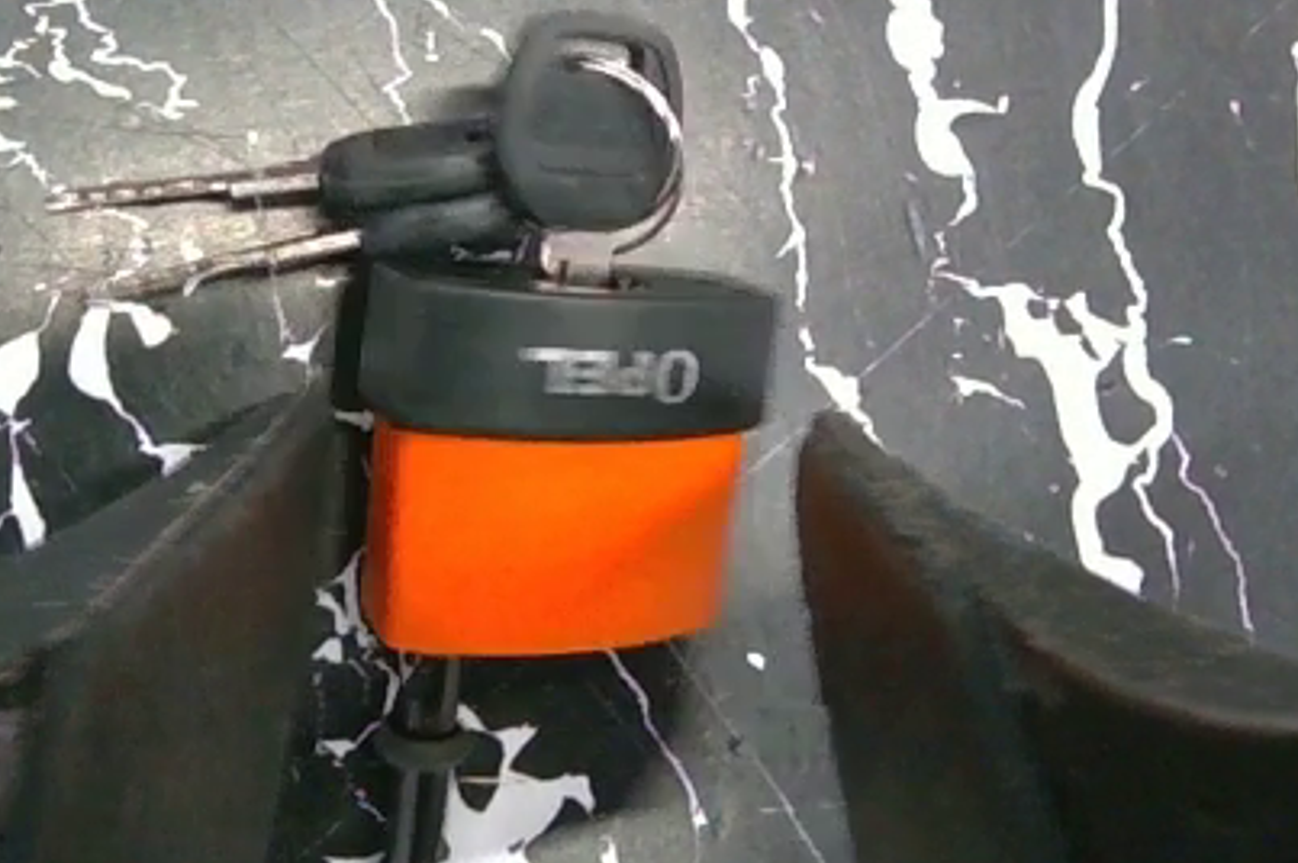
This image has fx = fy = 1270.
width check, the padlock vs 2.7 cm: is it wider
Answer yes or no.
yes
